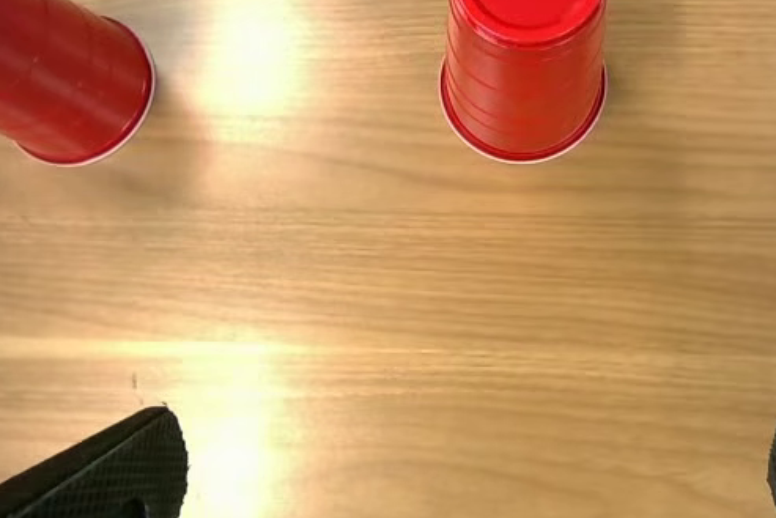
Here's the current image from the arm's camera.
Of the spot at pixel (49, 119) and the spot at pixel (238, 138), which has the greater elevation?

It's the spot at pixel (49, 119).

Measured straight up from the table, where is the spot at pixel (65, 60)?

It's 0.055 meters up.

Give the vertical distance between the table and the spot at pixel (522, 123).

It's 0.045 meters up.

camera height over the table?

The camera is at 0.338 meters.

